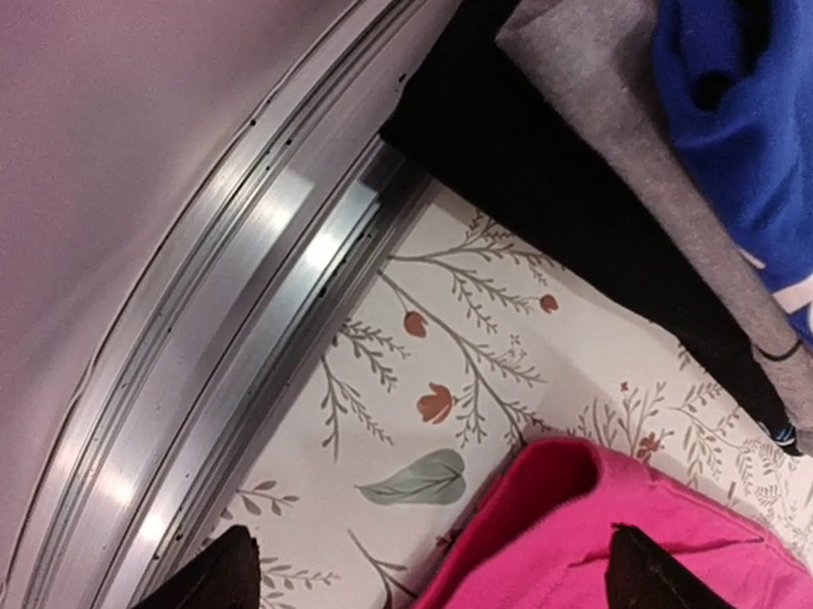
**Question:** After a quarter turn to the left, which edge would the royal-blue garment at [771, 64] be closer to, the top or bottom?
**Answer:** Top.

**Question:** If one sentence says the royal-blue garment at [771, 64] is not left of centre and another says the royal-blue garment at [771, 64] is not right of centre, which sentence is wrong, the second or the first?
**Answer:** The second.

